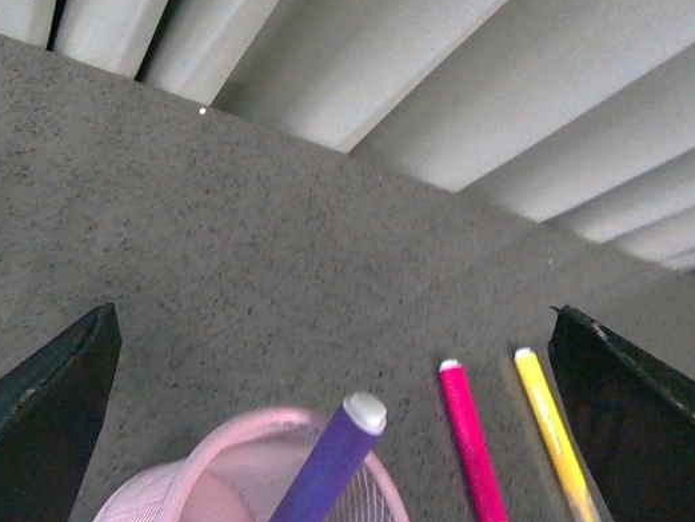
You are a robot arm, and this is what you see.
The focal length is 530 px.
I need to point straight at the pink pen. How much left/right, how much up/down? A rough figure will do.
11 cm right, 20 cm down
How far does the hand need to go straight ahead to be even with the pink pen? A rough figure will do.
18 cm
